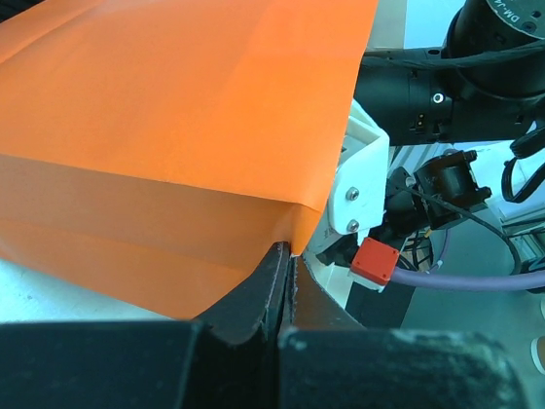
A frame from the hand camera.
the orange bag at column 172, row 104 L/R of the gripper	Left
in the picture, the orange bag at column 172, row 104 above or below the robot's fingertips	Above
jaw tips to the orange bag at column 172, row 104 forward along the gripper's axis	57 millimetres
